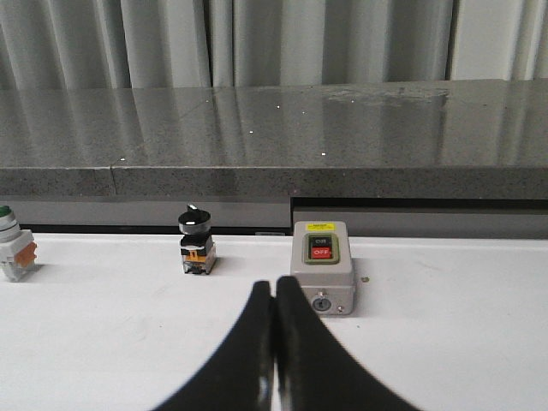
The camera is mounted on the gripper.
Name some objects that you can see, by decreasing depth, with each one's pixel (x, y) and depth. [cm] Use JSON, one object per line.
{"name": "black push button switch", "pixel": [324, 241], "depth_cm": 42.1}
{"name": "gray push button box", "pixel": [321, 262], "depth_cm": 38.8}

